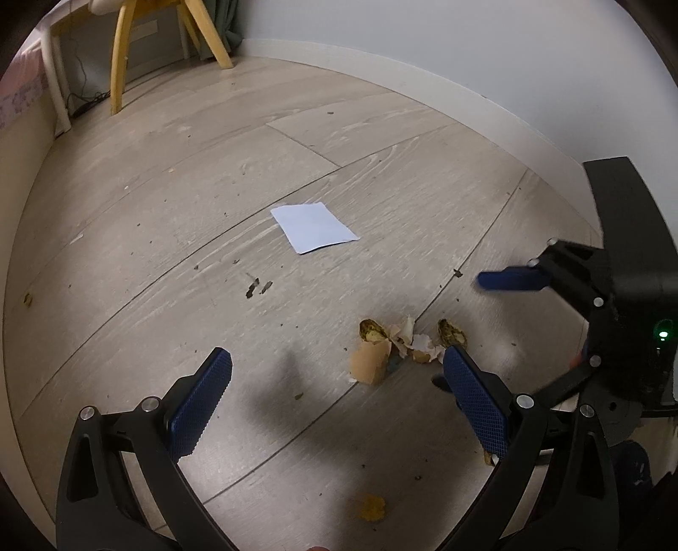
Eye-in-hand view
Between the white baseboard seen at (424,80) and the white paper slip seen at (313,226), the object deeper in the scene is the white baseboard.
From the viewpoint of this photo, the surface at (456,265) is 222 mm away.
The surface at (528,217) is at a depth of 279 mm.
